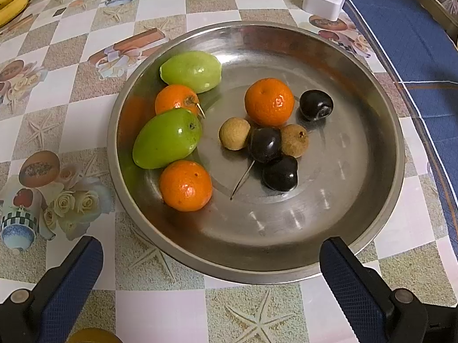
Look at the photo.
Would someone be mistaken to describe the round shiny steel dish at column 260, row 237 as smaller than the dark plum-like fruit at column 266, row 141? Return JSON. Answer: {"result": "yes"}
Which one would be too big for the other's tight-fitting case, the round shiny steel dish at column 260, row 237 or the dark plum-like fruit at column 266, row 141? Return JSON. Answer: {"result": "the round shiny steel dish"}
